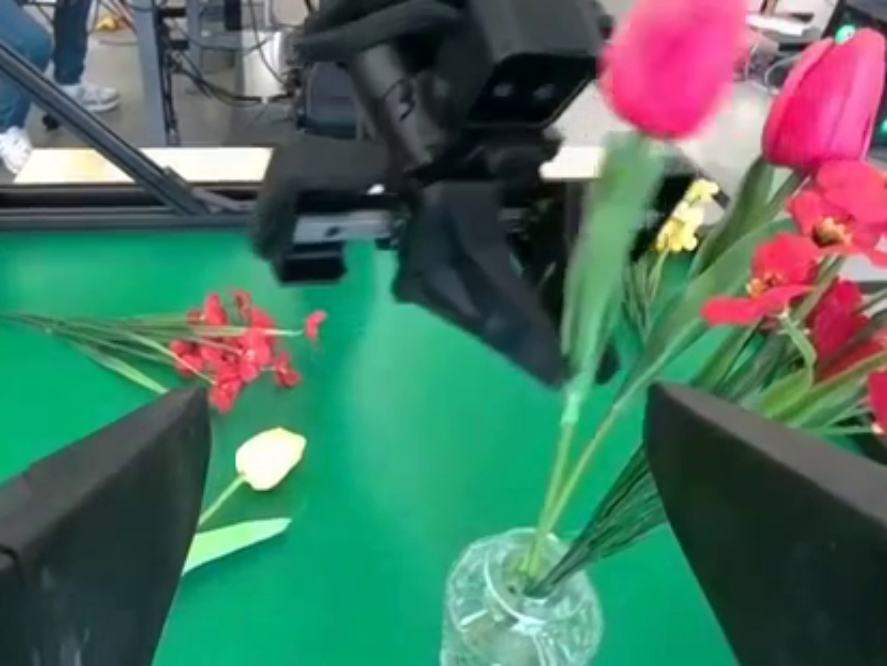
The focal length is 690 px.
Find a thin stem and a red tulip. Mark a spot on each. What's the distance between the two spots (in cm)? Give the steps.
Thin stem: pixel (230, 491), depth ≈ 45.5 cm
Red tulip: pixel (819, 120), depth ≈ 22.1 cm
Difference in the image plane ≈ 29.3 cm
Depth difference = 45.5 - 22.1 = 23.4 cm
Distance = √(difference in the image plane² + depth difference²) = √(29.3² + 23.4²) = 37.5 cm
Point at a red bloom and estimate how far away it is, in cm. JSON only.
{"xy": [787, 255], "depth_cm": 18.6}
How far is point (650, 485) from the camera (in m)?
0.258
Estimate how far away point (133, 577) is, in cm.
7.8
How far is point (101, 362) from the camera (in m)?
0.555
